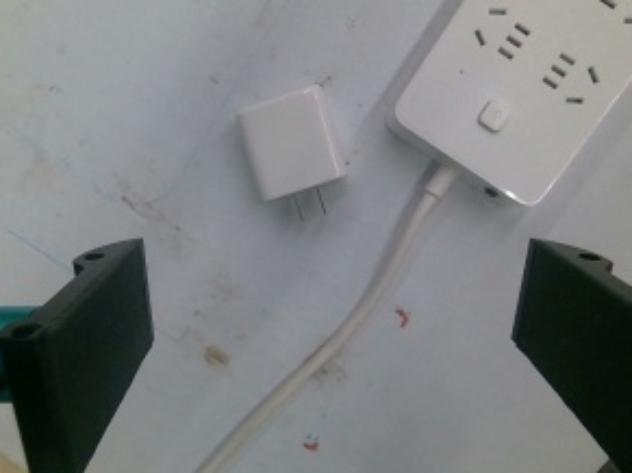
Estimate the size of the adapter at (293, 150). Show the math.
Actual span ≈ 4.7 cm
Edges: (277, 98), (305, 187)
Span in the image = √((305 - 277)² + (187 - 98)²) = 93 px
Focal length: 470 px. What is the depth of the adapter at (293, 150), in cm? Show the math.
Distance = focal length × actual span / span in the image = 470 × 4.7 / 93 = 23.8 cm
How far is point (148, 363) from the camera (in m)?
0.286
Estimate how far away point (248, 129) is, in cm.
24.0
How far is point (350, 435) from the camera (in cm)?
28.0
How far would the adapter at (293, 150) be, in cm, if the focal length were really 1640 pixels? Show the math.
Distance = focal length × actual span / span in the image = 1640 × 4.7 / 93 = 82.9 cm
